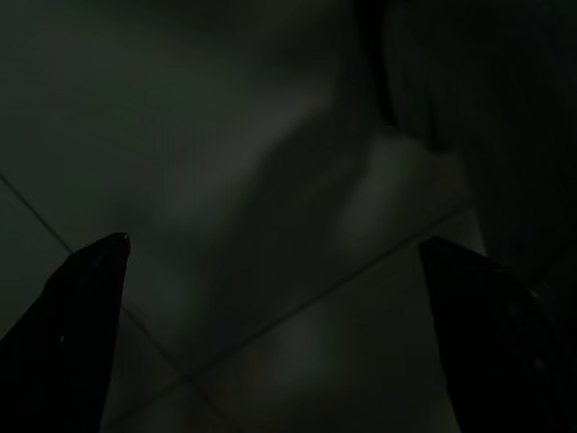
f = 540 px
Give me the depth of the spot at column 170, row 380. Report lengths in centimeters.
63.8 centimeters

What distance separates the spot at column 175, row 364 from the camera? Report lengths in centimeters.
63.0 centimeters

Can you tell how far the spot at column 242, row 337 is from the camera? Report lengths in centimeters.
61.8 centimeters

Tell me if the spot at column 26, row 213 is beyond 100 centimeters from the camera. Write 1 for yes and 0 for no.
0

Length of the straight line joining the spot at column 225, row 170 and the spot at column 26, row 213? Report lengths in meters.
0.236 meters

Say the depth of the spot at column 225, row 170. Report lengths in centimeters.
53.5 centimeters

